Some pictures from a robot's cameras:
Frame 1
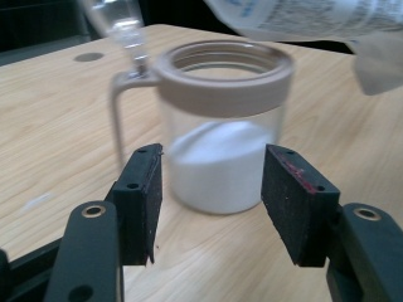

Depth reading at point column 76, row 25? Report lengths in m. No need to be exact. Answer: 1.56 m
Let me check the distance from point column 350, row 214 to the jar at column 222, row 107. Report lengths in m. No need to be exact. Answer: 0.08 m
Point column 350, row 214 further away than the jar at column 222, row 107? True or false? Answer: false
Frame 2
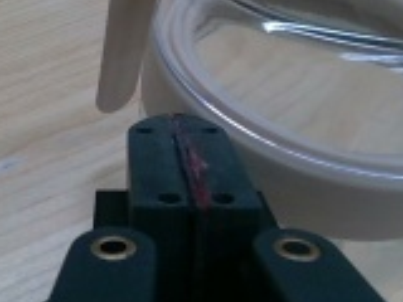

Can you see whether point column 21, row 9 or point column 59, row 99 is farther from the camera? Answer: point column 21, row 9
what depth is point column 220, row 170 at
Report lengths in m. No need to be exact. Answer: 0.09 m
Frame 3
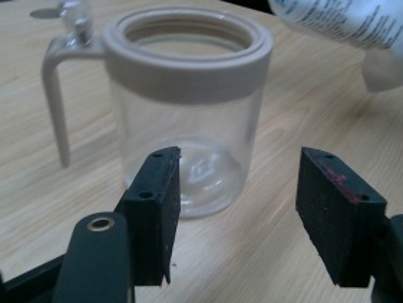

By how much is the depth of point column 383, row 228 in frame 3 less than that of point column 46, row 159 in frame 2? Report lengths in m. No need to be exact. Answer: 0.14 m
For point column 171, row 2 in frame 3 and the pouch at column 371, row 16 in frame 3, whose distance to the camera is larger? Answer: point column 171, row 2 in frame 3
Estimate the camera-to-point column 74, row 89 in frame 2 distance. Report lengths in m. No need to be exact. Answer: 0.24 m
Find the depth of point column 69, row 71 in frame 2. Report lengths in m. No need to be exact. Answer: 0.25 m
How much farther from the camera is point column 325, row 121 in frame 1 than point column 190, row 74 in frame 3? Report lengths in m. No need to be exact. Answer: 0.16 m
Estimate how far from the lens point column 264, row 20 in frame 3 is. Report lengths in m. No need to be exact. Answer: 0.47 m
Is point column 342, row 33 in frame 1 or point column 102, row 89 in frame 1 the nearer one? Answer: point column 342, row 33 in frame 1
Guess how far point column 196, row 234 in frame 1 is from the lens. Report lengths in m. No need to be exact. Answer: 0.17 m
